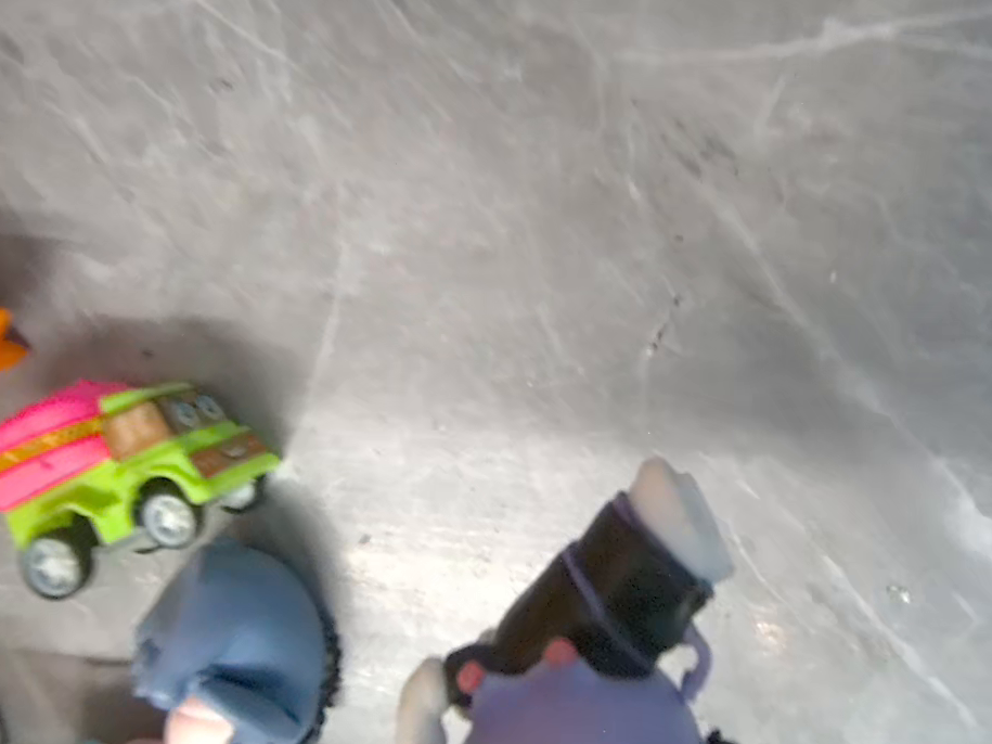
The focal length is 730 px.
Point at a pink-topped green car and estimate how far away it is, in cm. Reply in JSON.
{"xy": [114, 460], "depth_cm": 14.4}
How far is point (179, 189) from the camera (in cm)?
15.9
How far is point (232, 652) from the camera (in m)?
0.149
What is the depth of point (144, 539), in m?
0.146
